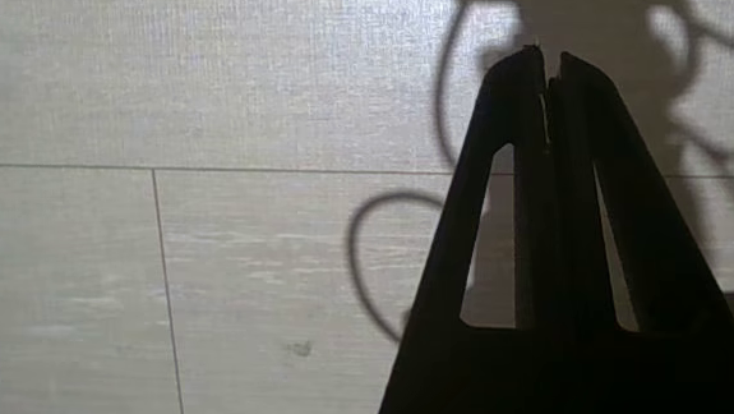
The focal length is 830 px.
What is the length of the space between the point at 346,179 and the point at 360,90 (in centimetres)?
5.8

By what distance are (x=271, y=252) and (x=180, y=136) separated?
92mm

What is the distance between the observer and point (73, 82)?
1.694 feet

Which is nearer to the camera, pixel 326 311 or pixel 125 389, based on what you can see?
pixel 326 311

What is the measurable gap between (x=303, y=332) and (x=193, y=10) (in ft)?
0.720

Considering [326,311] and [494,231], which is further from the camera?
[326,311]

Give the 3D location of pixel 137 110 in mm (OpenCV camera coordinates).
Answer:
(-137, -60, 518)

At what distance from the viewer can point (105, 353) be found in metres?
0.597

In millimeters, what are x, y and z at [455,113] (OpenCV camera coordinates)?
(53, -56, 486)

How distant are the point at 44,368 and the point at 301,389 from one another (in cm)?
17.8

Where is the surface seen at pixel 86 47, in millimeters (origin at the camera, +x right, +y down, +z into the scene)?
(-164, -96, 506)

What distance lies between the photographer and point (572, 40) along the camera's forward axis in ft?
1.502

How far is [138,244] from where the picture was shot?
1.828ft

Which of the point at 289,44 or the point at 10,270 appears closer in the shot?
the point at 289,44

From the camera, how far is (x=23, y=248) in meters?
0.572

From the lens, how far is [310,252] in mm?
540

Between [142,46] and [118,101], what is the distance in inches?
1.54

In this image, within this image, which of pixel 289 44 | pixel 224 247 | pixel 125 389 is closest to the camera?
pixel 289 44

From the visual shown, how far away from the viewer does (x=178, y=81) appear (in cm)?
50.6

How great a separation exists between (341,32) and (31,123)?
0.203 metres

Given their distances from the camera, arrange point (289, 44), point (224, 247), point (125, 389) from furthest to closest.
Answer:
1. point (125, 389)
2. point (224, 247)
3. point (289, 44)

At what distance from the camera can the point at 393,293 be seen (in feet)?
1.780

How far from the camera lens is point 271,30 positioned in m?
0.483
